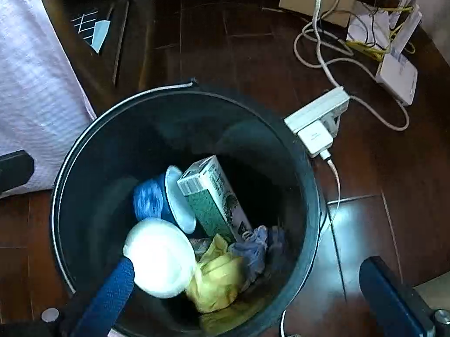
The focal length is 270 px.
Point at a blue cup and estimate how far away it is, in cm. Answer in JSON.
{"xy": [159, 198], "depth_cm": 30.3}
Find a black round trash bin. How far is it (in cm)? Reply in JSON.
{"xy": [179, 125], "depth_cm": 29.7}
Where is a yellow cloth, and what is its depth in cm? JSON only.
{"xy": [218, 279], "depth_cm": 27.7}
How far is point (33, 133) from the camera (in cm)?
26.2
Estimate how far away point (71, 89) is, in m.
0.22
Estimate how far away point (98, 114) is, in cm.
28.4
